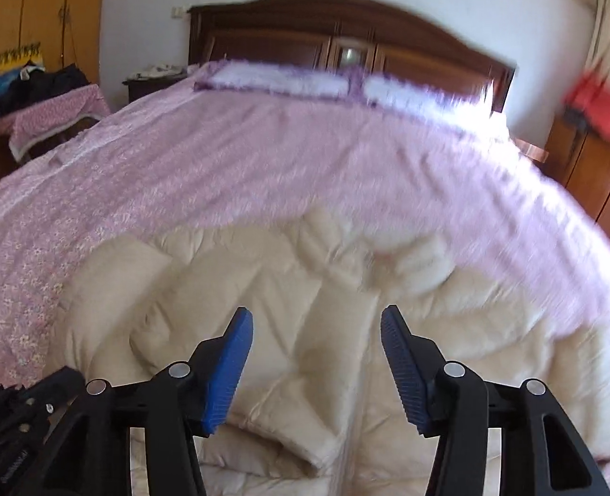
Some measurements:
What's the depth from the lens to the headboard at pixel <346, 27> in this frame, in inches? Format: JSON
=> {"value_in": 53.0}
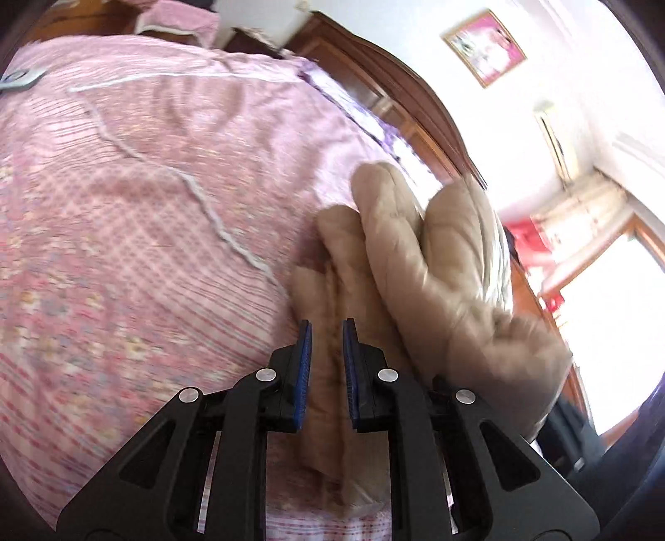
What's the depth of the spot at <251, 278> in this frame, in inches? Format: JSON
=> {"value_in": 6.6}
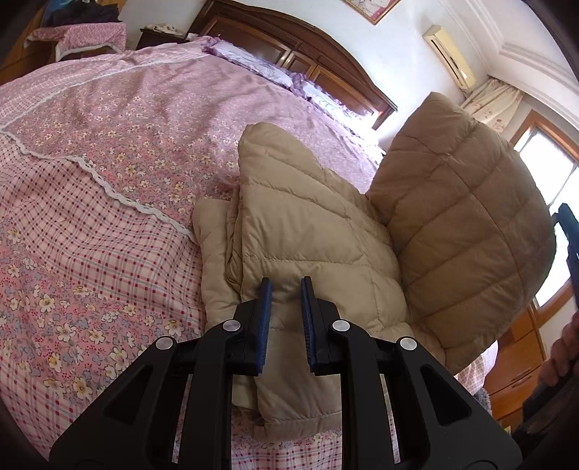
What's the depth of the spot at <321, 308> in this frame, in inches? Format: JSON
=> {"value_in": 3.5}
